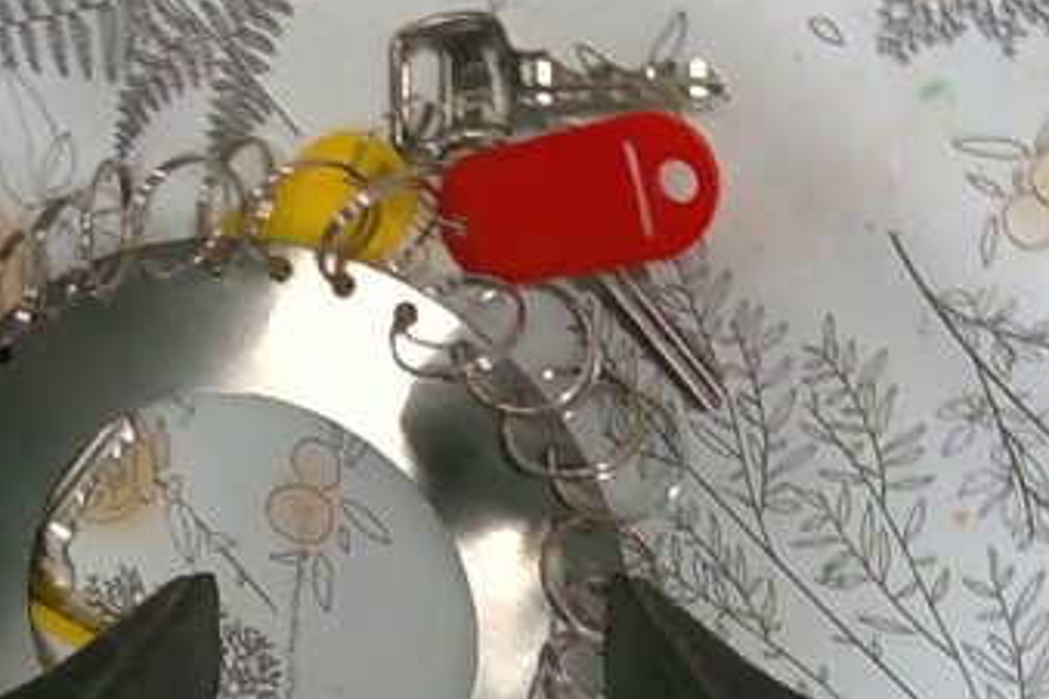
Operator: Picture the camera frozen in place: which way must the yellow tag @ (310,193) move to reach the horizontal centre of the image?
Robot: Right
Operator: one word, left or right: which side of the red key is the yellow tag on in the picture?
Robot: Left
Operator: Is the 1 centimetre opening of the gripper wide enough for the red key?
Robot: No
